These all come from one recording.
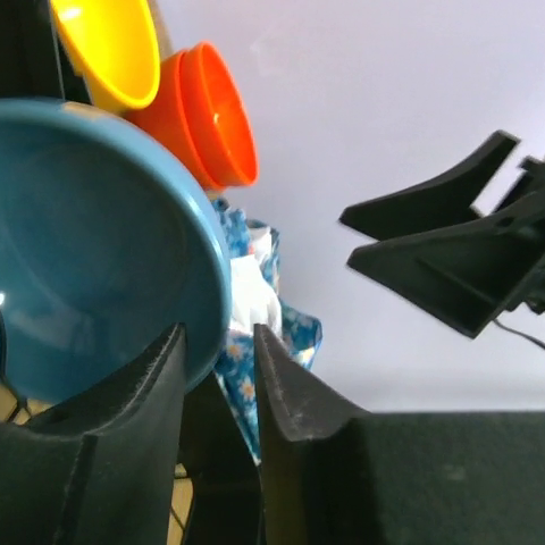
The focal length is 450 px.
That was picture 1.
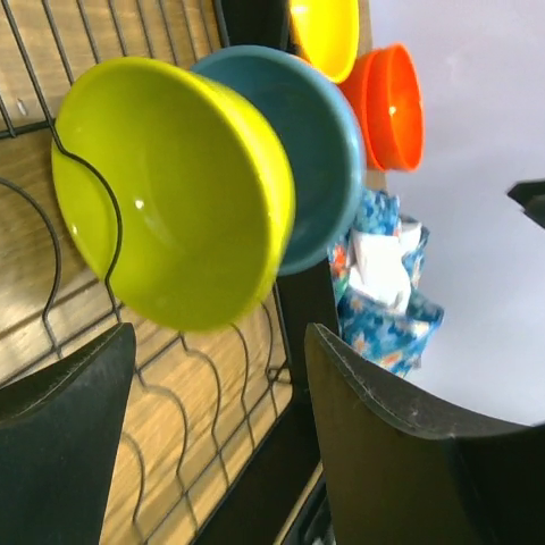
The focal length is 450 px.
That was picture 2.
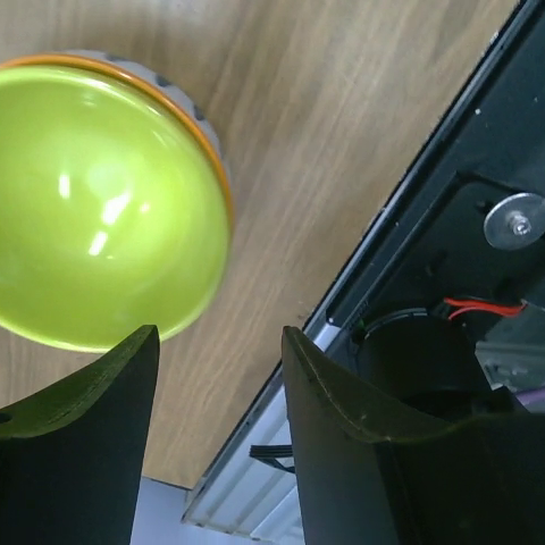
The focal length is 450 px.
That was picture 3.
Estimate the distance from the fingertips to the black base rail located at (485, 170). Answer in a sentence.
The distance from the fingertips to the black base rail located at (485, 170) is 149 mm.
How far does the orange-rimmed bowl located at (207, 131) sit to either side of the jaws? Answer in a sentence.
Taken left-right from the claw, the orange-rimmed bowl located at (207, 131) is located 4 mm to the left.
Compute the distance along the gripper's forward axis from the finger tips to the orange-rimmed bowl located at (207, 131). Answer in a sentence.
Counting only the direction the gripper points, the orange-rimmed bowl located at (207, 131) is ahead of the jaw tips by 58 mm.
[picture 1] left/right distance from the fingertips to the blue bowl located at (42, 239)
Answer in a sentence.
The arm's lateral step to align the jaws with the blue bowl located at (42, 239) is 65 mm to the left.
